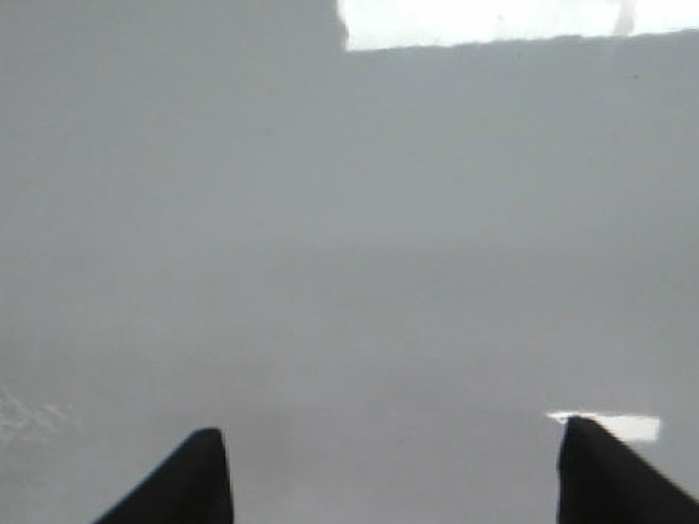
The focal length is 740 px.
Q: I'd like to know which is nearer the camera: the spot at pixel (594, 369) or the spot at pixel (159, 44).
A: the spot at pixel (594, 369)
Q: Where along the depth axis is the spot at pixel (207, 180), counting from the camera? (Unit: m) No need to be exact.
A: 0.32 meters
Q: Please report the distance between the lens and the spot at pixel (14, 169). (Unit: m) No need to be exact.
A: 0.34 meters
